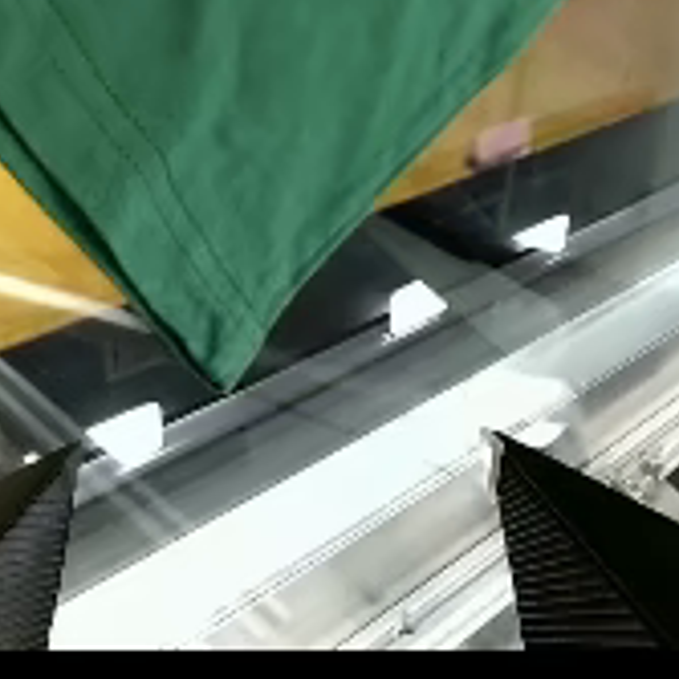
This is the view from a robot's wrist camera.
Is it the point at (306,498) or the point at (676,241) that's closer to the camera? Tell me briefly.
The point at (306,498), it seems.
